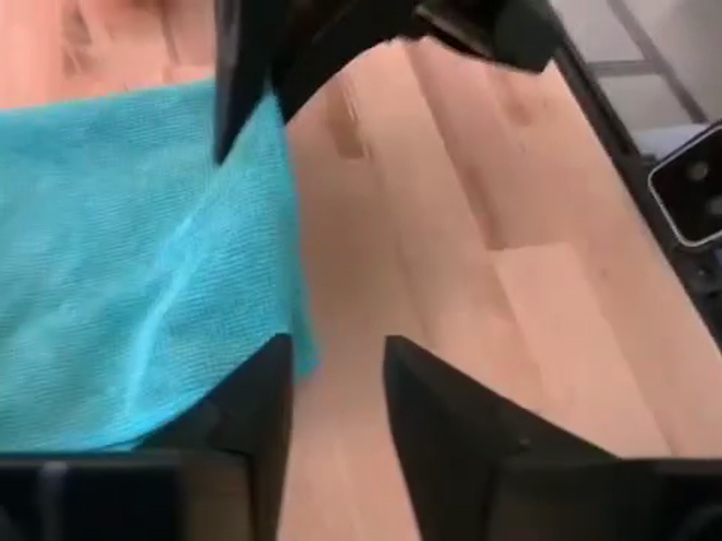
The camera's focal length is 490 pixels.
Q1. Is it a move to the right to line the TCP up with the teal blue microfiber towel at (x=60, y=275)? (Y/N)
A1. N

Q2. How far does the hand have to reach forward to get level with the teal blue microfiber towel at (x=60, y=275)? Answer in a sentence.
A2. Looking down the gripper's axis, the fingertips are behind the teal blue microfiber towel at (x=60, y=275) by 71 mm.

